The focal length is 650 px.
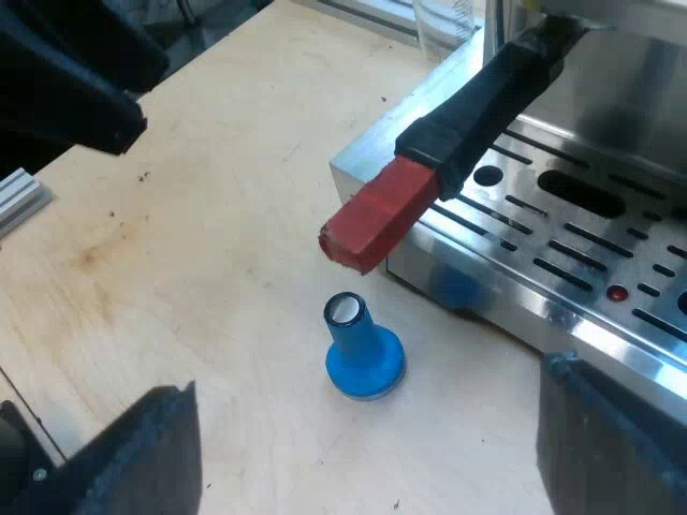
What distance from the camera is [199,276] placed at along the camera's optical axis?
1.668ft

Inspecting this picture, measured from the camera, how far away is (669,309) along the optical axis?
344 millimetres

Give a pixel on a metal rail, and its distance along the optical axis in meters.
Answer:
[16,199], 0.589 meters

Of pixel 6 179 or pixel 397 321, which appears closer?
pixel 397 321

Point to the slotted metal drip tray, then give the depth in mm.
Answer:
(559, 258), 378 mm

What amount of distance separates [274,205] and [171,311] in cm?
12.0

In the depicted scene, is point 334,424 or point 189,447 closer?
point 189,447

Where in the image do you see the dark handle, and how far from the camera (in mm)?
(488,91), 266 mm

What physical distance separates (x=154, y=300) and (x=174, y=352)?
55mm

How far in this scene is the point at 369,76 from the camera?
616mm

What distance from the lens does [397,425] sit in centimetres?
39.9

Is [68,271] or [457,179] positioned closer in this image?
[457,179]

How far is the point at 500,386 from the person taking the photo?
40.0 cm

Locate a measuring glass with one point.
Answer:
[442,26]

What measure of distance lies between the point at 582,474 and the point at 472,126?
0.18 meters

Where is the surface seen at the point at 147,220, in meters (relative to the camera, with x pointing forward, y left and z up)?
(0.559, 0.175, 0.041)

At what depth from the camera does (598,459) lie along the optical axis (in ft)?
0.30

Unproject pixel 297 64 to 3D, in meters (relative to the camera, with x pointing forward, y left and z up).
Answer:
(0.653, 0.055, 0.203)

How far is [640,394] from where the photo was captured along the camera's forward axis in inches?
13.40

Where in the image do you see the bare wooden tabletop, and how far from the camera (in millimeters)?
(194,236), 536 millimeters

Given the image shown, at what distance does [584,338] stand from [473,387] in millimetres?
81

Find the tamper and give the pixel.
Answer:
[364, 350]

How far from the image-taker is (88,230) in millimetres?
568
